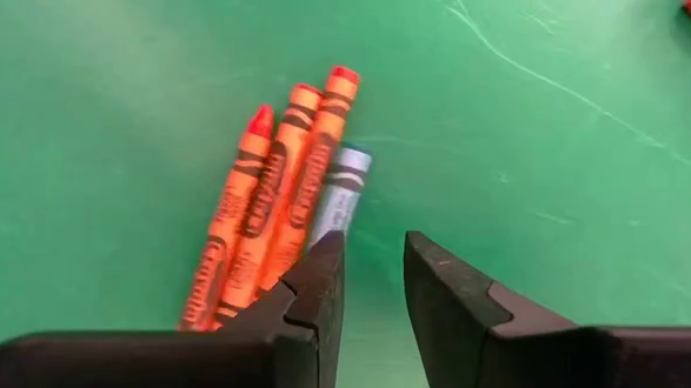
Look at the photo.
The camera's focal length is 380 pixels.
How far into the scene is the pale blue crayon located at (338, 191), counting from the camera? ~115 millimeters.
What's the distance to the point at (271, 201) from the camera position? ~111 millimeters.
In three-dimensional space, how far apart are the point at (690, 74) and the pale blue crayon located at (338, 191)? ~123 millimeters.
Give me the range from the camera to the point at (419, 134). ~121 millimeters.
